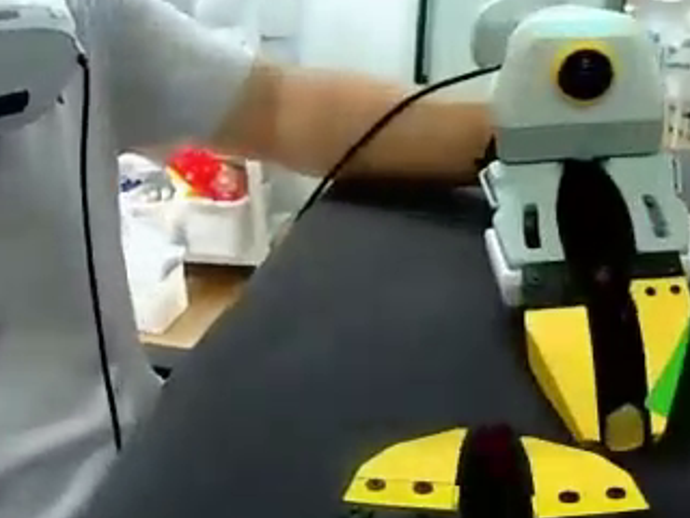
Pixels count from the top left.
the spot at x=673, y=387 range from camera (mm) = 109
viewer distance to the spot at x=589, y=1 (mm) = 1316
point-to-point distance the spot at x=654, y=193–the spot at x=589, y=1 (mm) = 1659
